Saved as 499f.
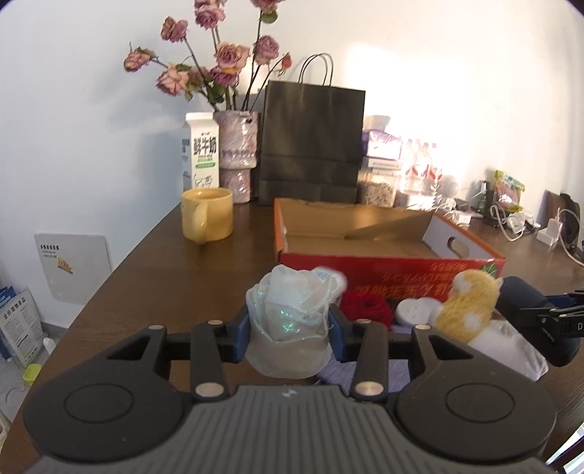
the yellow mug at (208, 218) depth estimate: 437 millimeters
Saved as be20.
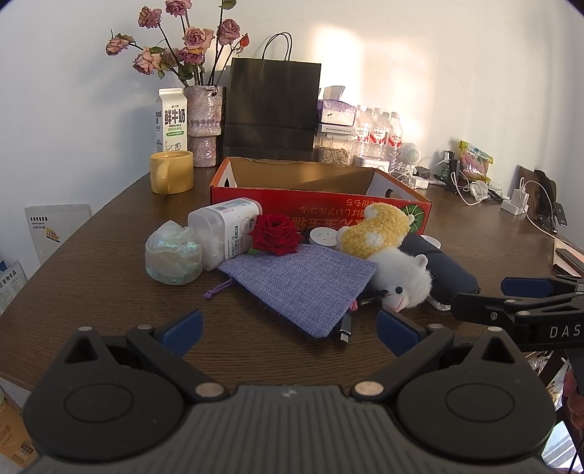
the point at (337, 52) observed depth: 703 millimeters
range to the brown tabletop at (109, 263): 283 millimeters
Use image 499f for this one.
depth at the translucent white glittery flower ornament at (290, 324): 122 millimeters
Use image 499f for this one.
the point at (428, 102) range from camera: 707 millimeters
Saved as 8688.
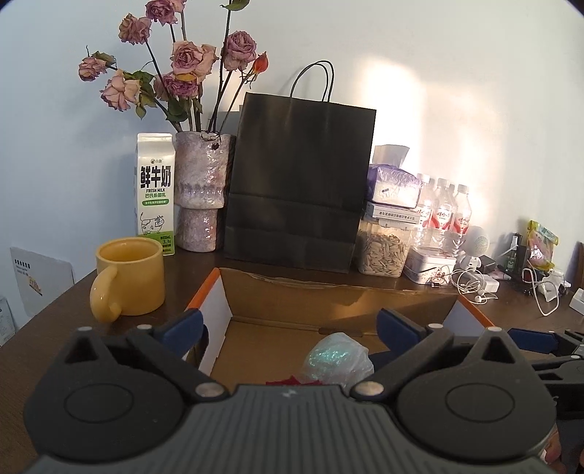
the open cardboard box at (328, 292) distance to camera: 320 millimeters
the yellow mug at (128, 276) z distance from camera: 277 millimeters
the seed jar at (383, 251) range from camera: 520 millimeters
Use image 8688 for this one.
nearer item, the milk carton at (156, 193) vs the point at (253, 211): The milk carton at (156, 193)
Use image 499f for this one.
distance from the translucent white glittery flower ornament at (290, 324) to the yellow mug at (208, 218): 352 millimeters
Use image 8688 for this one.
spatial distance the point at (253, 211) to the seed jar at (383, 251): 266 millimeters
